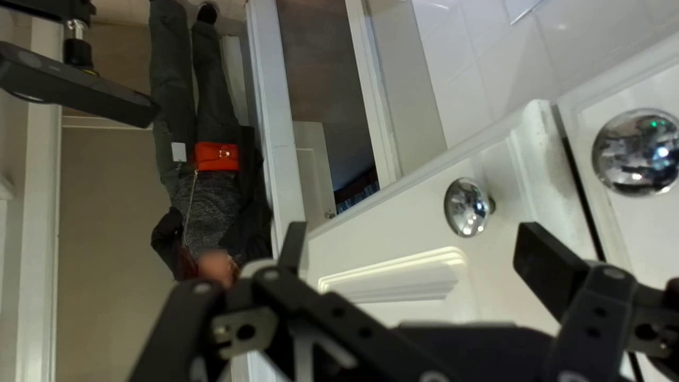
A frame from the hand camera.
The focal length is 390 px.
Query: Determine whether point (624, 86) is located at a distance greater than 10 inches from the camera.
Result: nope
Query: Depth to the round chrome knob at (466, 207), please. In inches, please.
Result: About 8.1 inches from the camera.
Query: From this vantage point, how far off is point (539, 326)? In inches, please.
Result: The depth is 7.4 inches.
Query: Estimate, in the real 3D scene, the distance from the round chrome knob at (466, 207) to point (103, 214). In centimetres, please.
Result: Looks like 305.1 centimetres.
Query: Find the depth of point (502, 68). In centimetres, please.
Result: 60.2 centimetres or so.
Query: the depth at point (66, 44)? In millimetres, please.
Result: Somewhere near 435 millimetres.
